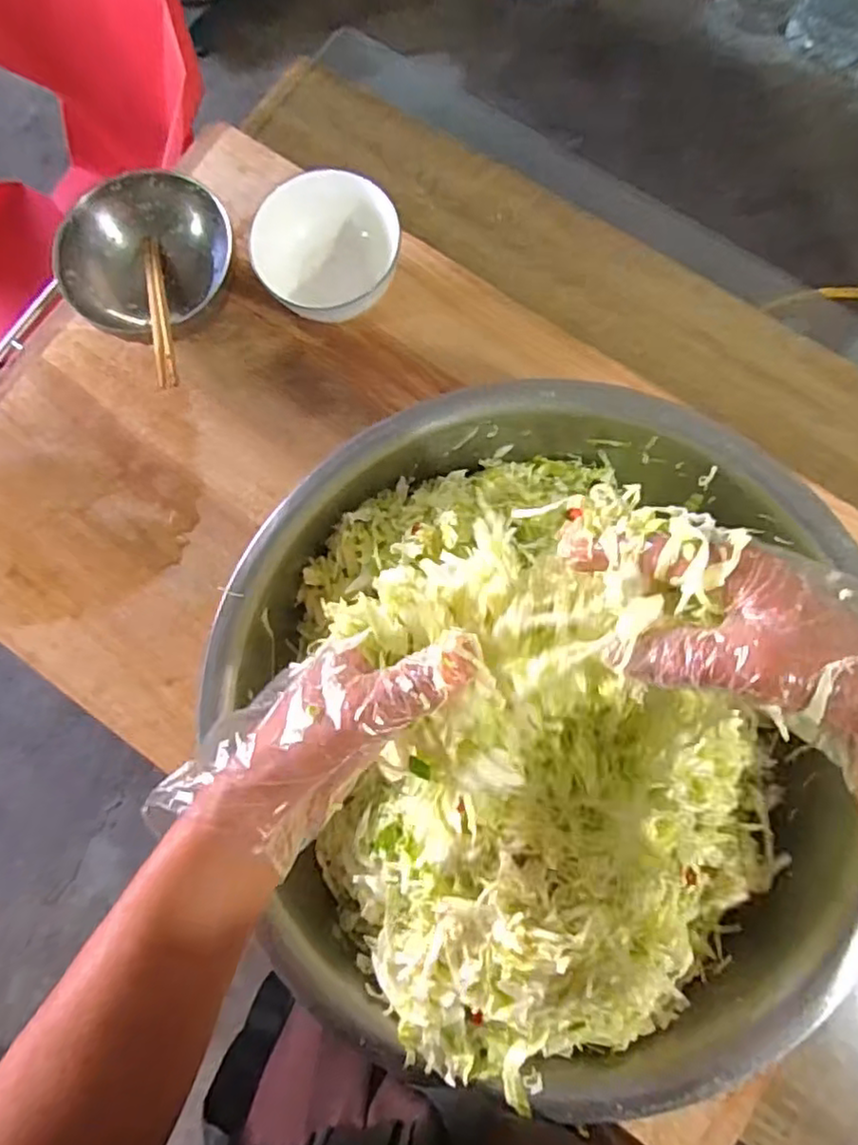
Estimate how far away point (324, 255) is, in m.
0.602
